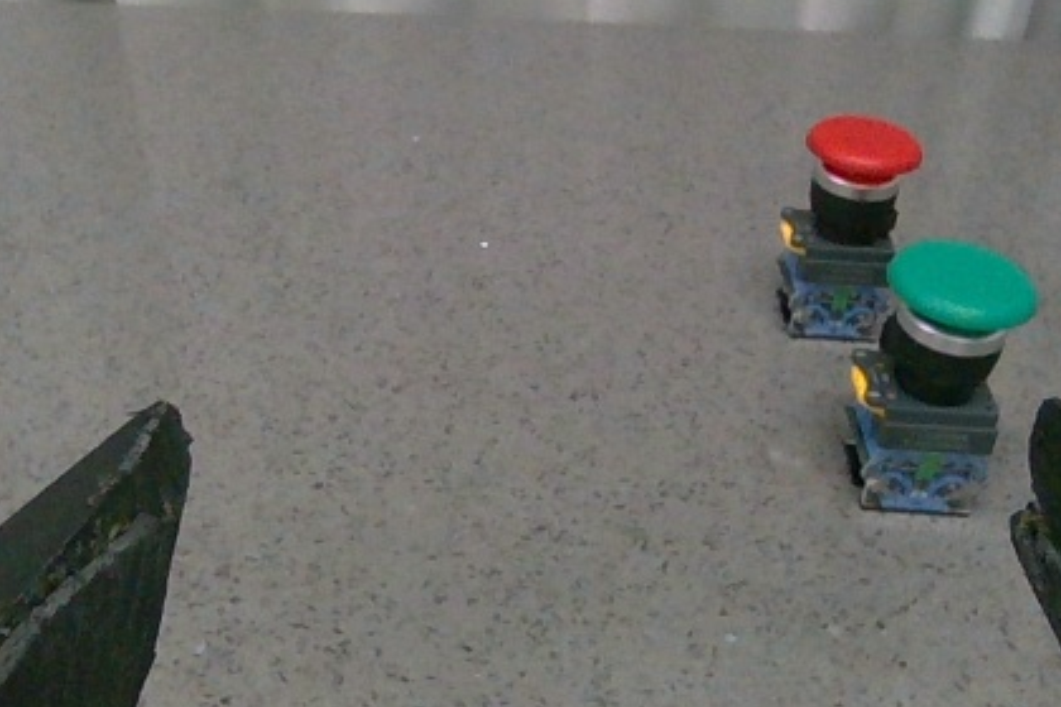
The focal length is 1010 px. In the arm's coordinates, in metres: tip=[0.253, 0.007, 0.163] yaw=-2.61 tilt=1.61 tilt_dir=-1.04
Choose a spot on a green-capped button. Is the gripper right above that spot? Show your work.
Green-capped button: pixel (938, 369)
Going straight down, the gripper lands: below the picture
Gap right in the picture ≈ 0.113 m
Gap up in the picture ≈ 0.140 m
Picture right, in the arm's axes = (cos(yaw), sin(yaw)) = (cos(-2.61), sin(-2.61)) = (-0.862, -0.507)
Picture up, in the arm's axes = (-sin(yaw), cos(yaw)) = (0.507, -0.862)
Move = gap right × picture right + gap up × picture up = 0.113 × (-0.862, -0.507) + 0.140 × (0.507, -0.862) = (-0.026, -0.178) m
Target = tip + move = (0.253, 0.007) + (-0.026, -0.178) = (0.227, -0.171) m
Length of the move = √((-0.026)² + (-0.178)²) = 0.180 m
Lined up (within 0.02 m)? 0.180 ≥ 0.02, so no
